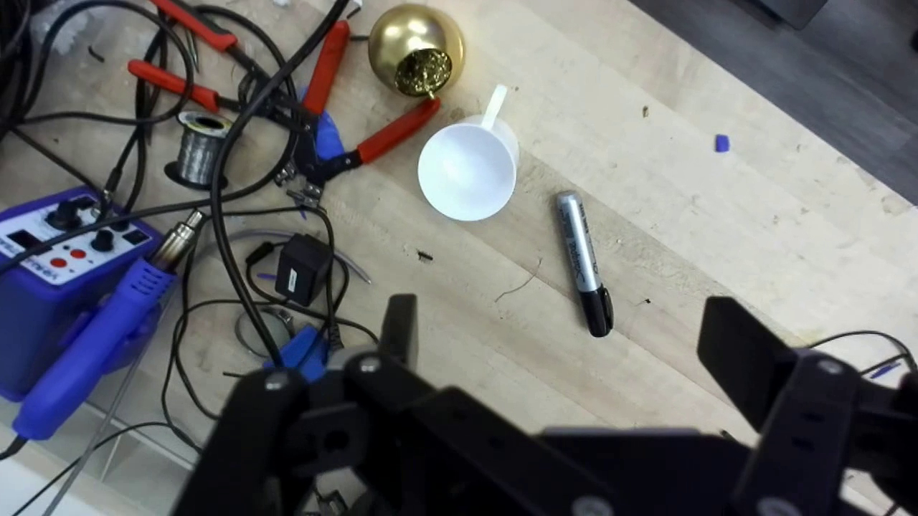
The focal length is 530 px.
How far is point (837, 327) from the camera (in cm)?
46.2
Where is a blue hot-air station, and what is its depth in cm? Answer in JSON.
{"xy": [64, 273], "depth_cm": 45.1}
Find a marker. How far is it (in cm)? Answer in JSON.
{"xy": [579, 250], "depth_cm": 45.5}
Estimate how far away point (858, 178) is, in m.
0.414
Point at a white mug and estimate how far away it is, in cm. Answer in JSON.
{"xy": [466, 173], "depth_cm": 38.8}
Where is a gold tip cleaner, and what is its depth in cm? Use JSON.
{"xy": [417, 44], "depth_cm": 37.6}
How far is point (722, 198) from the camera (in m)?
0.438
